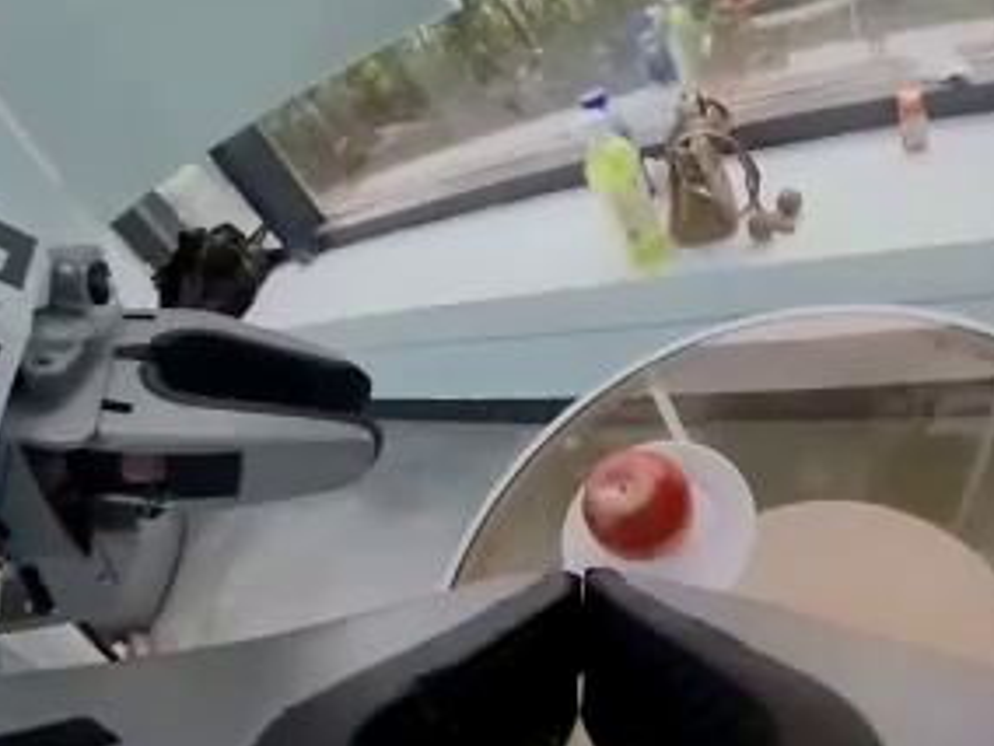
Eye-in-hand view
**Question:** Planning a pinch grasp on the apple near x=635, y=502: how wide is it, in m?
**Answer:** Close to 0.080 m.

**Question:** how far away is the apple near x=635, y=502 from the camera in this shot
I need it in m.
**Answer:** Its depth is about 0.364 m.

